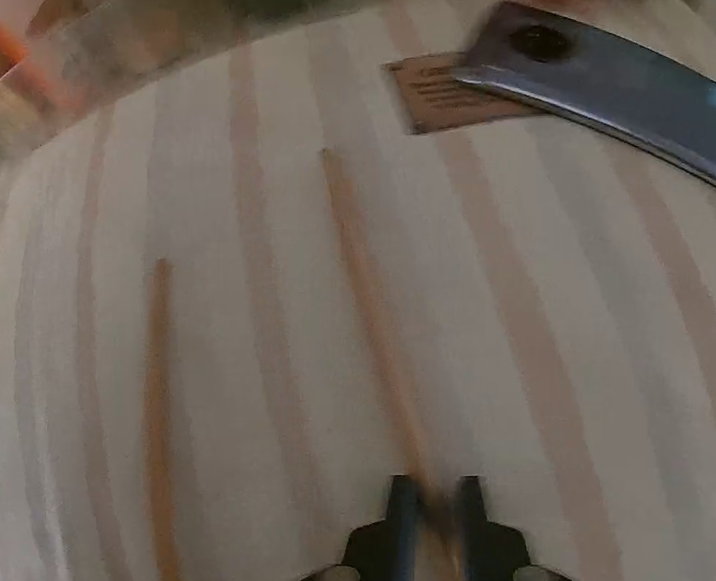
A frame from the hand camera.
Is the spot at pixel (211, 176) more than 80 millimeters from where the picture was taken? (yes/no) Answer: yes
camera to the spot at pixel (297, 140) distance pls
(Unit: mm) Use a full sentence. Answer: The camera depth at the spot at pixel (297, 140) is 183 millimeters.
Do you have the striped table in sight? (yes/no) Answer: yes
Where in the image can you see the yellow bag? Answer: I don't see a yellow bag.
